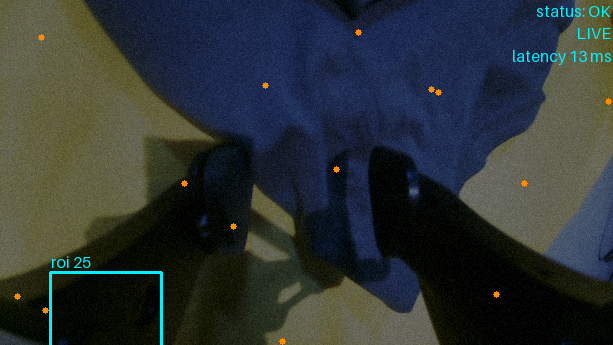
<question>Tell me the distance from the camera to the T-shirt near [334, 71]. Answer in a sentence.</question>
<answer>Its depth is about 11.9 centimetres.</answer>
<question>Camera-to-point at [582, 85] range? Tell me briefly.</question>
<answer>Approximately 27.2 centimetres.</answer>
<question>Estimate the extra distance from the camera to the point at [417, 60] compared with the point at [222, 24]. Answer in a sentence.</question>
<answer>It's 3.7 centimetres farther away.</answer>
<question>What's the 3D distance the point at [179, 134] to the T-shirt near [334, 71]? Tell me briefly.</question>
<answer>About 7.4 centimetres apart.</answer>
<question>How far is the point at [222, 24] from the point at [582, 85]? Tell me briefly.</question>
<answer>Just about 36.8 centimetres.</answer>
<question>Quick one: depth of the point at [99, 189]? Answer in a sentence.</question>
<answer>It's 10.6 centimetres away.</answer>
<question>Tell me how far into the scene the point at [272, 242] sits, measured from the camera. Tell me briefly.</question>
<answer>Looks like 14.8 centimetres.</answer>
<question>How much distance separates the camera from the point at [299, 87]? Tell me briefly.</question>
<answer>11.1 centimetres or so.</answer>
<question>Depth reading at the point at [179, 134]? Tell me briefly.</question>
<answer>Estimated at 11.5 centimetres.</answer>
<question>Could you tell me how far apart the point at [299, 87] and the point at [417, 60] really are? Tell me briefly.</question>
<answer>Best guess: 7.1 centimetres.</answer>
